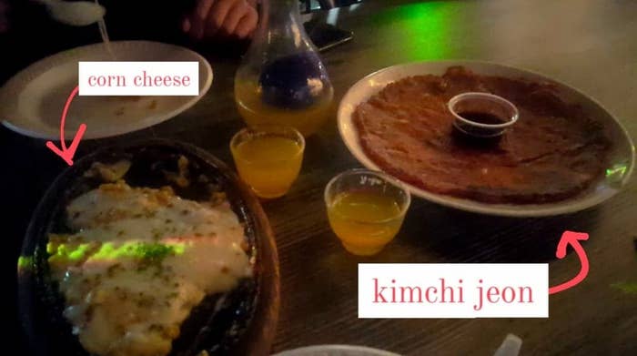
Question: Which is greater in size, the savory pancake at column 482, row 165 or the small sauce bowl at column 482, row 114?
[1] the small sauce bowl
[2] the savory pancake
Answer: [2] the savory pancake

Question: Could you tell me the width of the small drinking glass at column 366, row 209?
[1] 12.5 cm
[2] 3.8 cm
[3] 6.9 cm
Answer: [3] 6.9 cm

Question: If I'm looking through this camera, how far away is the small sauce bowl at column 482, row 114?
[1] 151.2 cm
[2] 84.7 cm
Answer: [2] 84.7 cm

